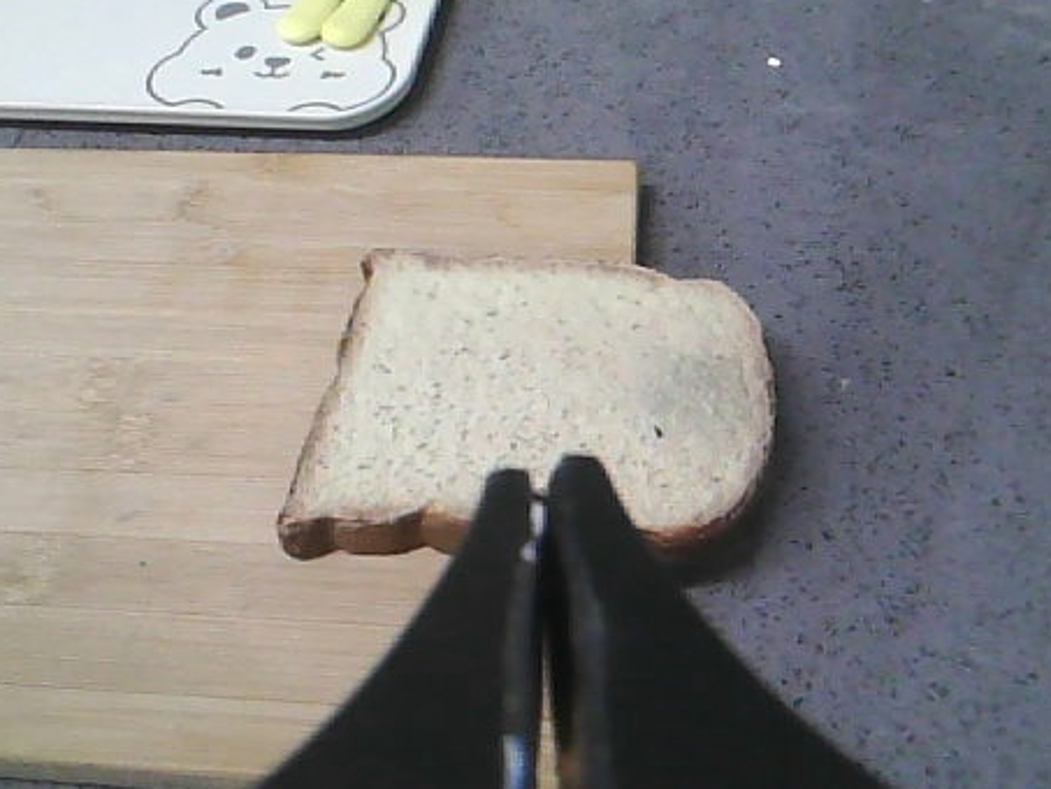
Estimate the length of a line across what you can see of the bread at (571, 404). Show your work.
True size ≈ 13.7 cm
Endpoints: (321, 404), (771, 404)
Size in pixels = 771 − 321 = 450 px
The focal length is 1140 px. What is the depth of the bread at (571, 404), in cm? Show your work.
Depth = focal length × true size ÷ size in pixels = 1140 × 13.7 ÷ 450 = 34.7 cm
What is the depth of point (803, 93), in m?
0.501
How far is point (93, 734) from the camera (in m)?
0.299
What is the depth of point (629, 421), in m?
0.340
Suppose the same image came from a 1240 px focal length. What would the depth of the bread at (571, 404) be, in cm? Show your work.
Depth = focal length × true size ÷ size in pixels = 1240 × 13.7 ÷ 450 = 37.8 cm
